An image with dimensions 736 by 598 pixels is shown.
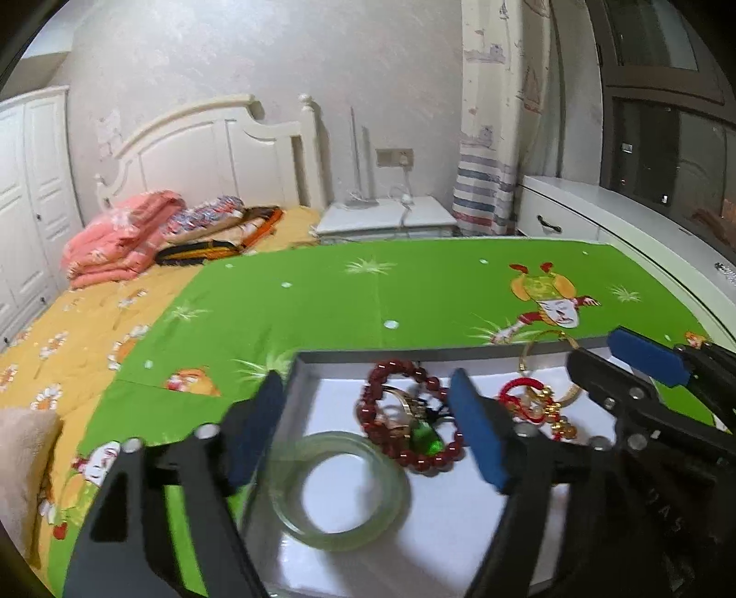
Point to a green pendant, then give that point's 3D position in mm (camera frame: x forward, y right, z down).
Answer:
(426,437), at (156, 36, 82)

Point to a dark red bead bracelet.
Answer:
[405, 453]

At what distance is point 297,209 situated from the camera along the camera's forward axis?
1.24 metres

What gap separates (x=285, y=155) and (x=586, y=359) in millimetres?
1378

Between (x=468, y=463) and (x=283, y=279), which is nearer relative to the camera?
(x=468, y=463)

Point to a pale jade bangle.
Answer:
(341,490)

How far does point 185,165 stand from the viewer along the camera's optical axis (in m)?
1.15

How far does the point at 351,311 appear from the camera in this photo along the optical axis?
304 mm

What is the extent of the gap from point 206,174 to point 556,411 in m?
1.60

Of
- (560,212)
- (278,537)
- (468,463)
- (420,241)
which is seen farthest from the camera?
(560,212)

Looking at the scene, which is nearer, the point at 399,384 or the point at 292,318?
the point at 399,384

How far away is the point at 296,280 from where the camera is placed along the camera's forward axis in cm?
37.1

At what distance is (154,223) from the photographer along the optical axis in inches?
40.46

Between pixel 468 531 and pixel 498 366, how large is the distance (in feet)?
0.41

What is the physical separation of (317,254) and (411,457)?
13.74 inches

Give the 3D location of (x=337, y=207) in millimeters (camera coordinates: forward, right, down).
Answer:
(1255, -133, -436)

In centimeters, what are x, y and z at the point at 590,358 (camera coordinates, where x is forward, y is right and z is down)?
(9.8, 10.2, 2.6)

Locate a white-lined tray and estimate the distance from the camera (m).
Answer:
[460,525], 0.119 m

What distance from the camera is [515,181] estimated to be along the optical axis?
2.552 feet

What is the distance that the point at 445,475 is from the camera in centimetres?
14.8

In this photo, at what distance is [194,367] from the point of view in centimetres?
24.3
